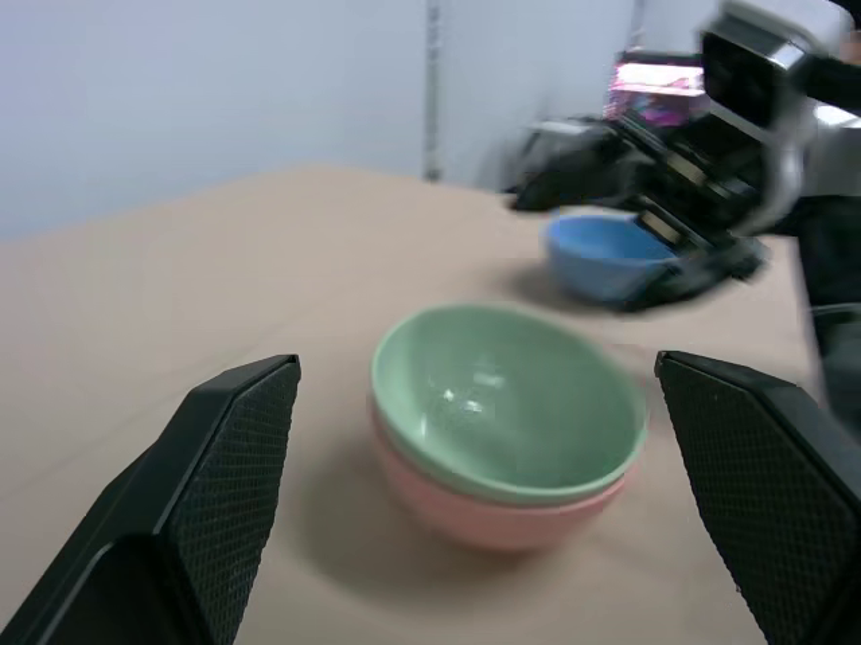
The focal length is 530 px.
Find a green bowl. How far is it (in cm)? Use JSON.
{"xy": [506, 406], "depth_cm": 29.7}
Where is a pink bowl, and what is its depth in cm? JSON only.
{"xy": [474, 523], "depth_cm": 21.1}
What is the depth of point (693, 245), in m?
0.248
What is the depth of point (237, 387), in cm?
7.7
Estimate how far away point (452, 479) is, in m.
0.202
